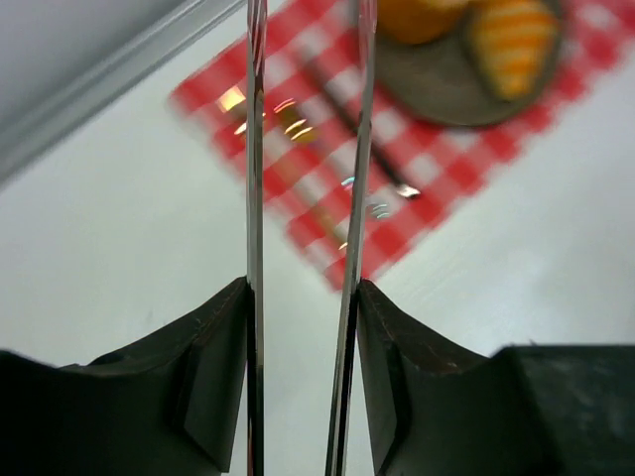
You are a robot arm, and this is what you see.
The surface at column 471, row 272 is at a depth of 43.1 centimetres.
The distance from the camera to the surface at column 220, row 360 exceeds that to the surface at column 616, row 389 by 7.1 centimetres.
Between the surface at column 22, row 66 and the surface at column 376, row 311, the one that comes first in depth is the surface at column 376, row 311.
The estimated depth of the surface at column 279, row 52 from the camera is 44.0 centimetres.
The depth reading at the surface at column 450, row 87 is 43.8 centimetres.
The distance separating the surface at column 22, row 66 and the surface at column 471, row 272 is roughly 50.9 centimetres.
